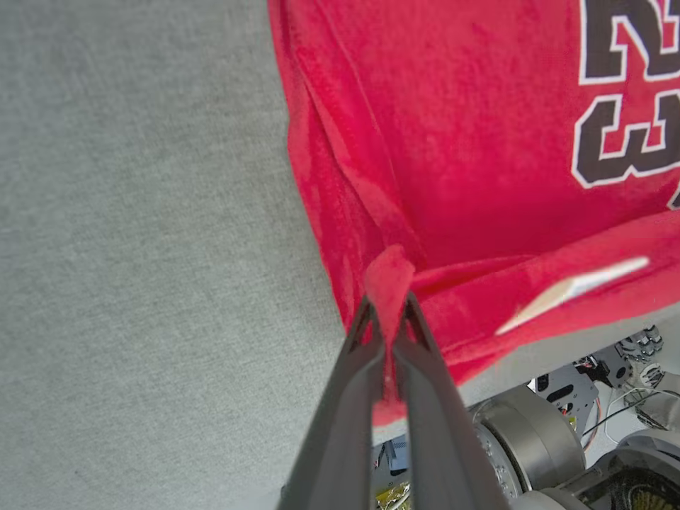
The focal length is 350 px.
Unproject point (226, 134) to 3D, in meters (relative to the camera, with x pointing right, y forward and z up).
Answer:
(-0.039, 0.121, 0.041)

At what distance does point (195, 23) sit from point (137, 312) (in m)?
0.10

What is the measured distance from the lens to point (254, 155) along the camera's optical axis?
0.12 meters

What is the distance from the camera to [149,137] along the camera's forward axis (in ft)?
0.39

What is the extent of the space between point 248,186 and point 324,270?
0.04 metres

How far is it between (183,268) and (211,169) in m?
0.04

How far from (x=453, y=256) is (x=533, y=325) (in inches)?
1.99

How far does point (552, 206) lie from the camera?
0.500 ft

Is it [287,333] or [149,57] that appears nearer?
[149,57]

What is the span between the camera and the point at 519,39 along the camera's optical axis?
0.411 feet

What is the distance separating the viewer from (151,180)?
4.87 inches

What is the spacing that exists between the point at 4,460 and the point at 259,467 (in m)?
0.10

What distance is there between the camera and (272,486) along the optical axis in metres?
0.18

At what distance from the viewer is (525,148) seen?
13.9 centimetres

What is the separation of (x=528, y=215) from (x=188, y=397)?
0.17 metres

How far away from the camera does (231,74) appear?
0.379ft

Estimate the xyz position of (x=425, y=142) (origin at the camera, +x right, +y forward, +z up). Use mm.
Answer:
(33, 131, 44)

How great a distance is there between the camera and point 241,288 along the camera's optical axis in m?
0.14

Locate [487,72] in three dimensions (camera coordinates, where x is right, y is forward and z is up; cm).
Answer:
(5.7, 12.7, 7.1)

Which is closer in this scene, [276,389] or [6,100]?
[6,100]
